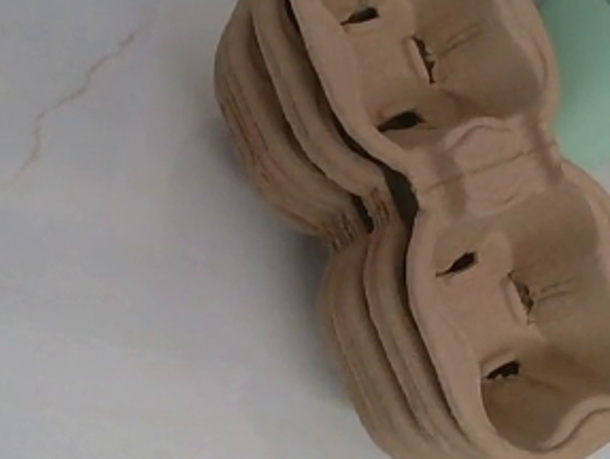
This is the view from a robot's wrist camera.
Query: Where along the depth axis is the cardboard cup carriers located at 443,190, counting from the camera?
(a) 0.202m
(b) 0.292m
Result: (b)
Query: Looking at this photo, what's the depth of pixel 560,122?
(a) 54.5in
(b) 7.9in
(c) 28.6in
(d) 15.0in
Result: (d)
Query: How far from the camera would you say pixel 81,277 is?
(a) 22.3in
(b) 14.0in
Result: (b)
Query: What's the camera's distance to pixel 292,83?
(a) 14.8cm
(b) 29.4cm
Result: (b)
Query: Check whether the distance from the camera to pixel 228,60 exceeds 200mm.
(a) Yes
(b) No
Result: (a)
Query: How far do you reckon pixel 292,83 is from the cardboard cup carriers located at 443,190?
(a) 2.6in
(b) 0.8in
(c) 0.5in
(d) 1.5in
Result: (a)
